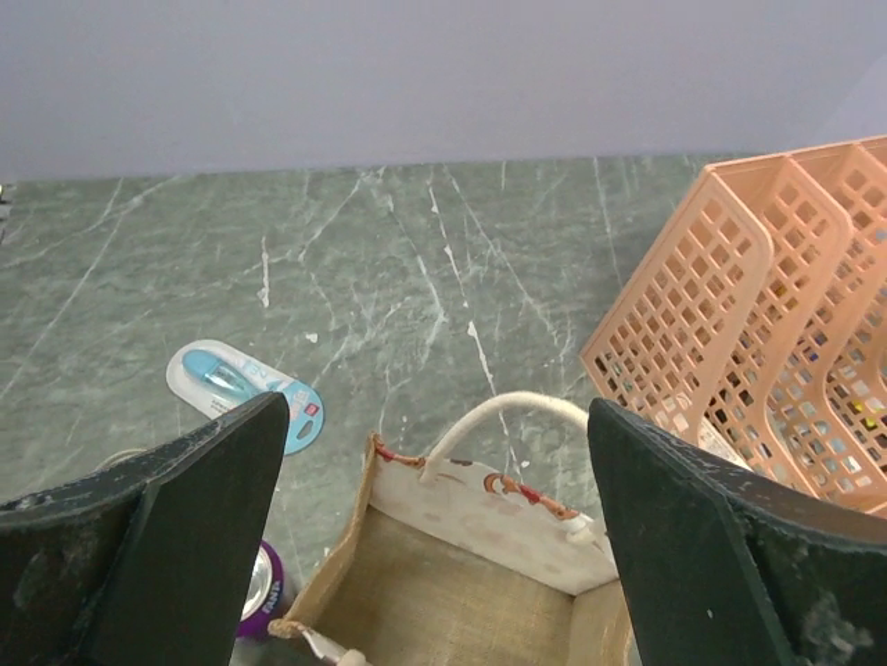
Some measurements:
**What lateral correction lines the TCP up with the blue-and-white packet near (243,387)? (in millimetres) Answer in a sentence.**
The lateral shift required before the jaws line up with the blue-and-white packet near (243,387) is 201 millimetres left.

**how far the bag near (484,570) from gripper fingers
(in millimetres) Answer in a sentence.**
Measured at the fingertips, my distance to the bag near (484,570) is 379 millimetres.

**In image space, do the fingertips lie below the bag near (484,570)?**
No.

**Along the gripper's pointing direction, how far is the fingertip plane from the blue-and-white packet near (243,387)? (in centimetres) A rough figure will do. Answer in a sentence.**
The axial distance from the jaws to the blue-and-white packet near (243,387) is 22 centimetres.

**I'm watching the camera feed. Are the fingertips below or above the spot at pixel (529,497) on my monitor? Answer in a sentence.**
The fingertips appear above the spot at pixel (529,497) in the 2D image.

